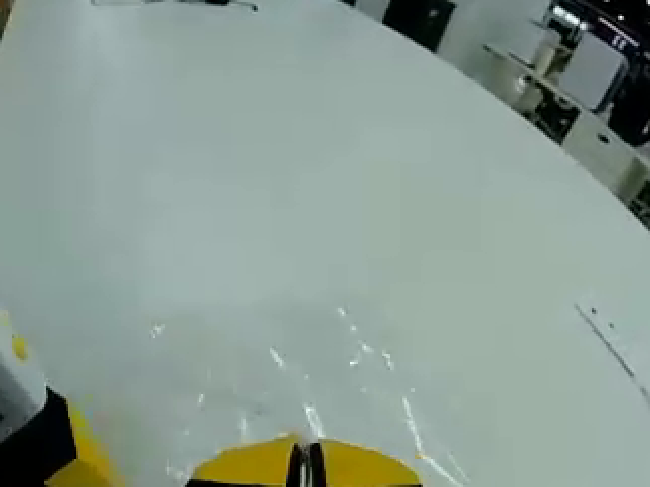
Not the pixel distance, the real one: how far is the white tabletop at x=322, y=180 from the point at x=236, y=85 in millimeters? about 230 millimeters
The point at x=363, y=143 is how far from the point at x=429, y=415 in millimeters? about 379 millimeters
